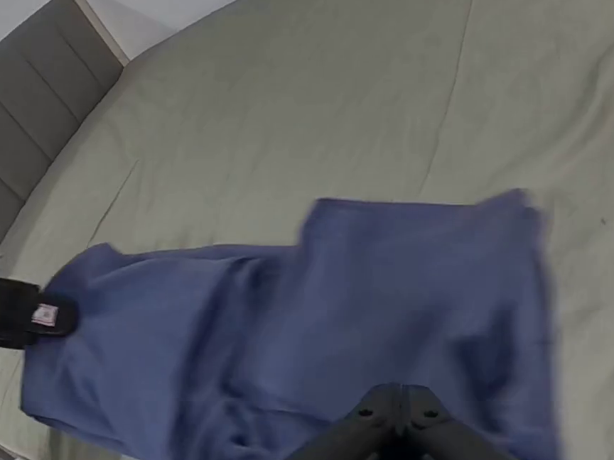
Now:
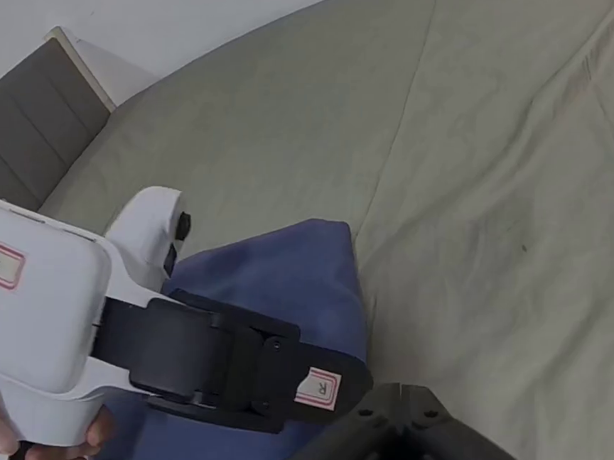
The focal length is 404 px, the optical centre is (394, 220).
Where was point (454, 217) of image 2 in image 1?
[526, 184]
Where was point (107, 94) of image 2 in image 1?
[120, 47]
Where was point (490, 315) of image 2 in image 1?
[573, 292]
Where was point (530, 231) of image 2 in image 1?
[608, 203]
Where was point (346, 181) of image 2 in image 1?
[400, 139]
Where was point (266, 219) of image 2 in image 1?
[310, 178]
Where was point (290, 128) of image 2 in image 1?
[330, 80]
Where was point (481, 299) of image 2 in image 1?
[562, 274]
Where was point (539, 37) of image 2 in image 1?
[595, 1]
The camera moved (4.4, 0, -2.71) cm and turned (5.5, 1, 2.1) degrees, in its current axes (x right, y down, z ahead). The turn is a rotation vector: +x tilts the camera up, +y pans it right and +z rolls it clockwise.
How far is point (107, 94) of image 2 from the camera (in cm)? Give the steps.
In image 1: (120, 47)
Lens distortion: too large to triangulate
Estimated depth: about 117.6 cm
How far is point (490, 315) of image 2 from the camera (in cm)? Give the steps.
In image 1: (573, 292)
Lens distortion: too large to triangulate
Estimated depth: about 25.1 cm
